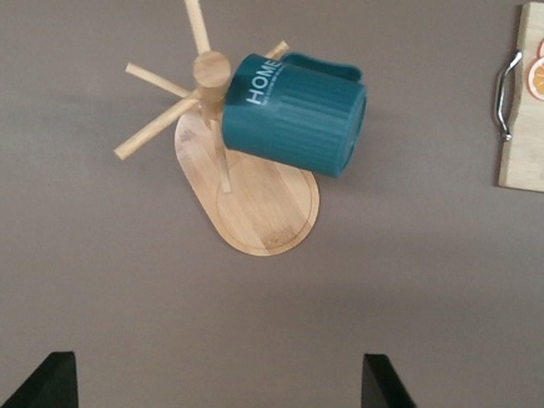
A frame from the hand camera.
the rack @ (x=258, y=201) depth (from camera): 60.3 centimetres
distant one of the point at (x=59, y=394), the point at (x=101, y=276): the point at (x=101, y=276)
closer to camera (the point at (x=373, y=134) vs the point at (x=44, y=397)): the point at (x=44, y=397)
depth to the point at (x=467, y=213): 64.8 centimetres
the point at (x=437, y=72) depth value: 63.3 centimetres
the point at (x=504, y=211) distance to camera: 65.4 centimetres
